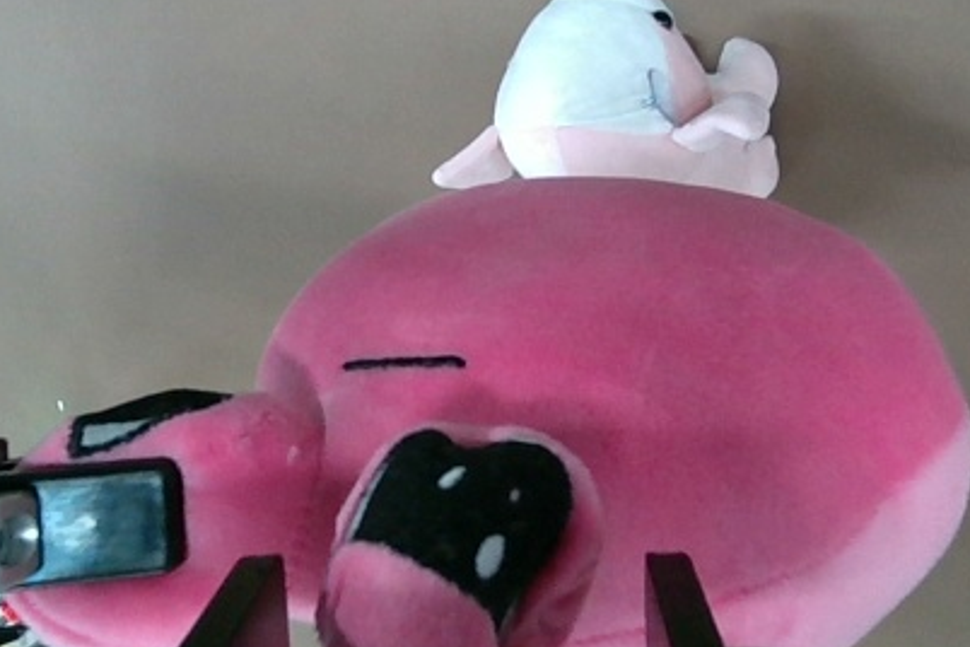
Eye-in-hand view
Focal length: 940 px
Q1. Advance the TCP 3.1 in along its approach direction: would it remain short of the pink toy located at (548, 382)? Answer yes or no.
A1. no

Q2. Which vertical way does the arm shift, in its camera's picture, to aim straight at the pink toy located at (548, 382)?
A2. Up, in the camera frame.

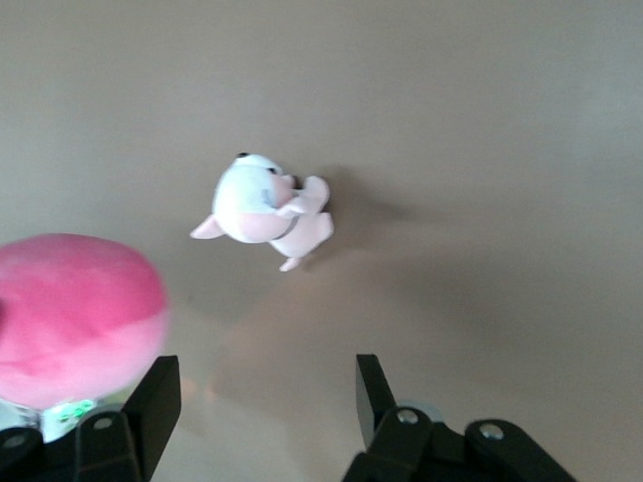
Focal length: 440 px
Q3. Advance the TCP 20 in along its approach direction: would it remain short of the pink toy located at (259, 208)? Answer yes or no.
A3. no

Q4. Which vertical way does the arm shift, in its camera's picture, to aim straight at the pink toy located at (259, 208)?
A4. Up, in the camera frame.

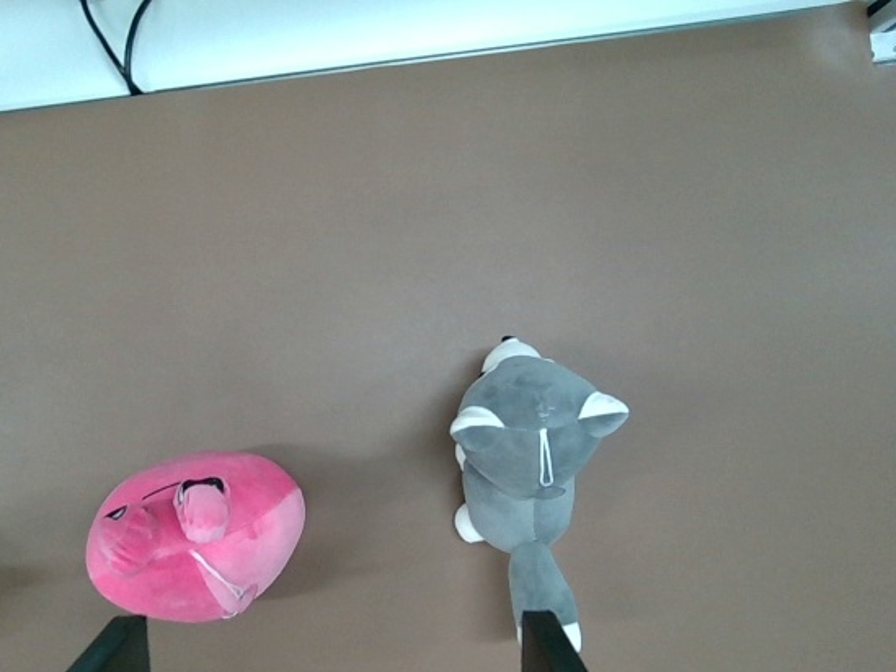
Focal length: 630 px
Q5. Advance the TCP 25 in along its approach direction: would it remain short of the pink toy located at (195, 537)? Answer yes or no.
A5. no

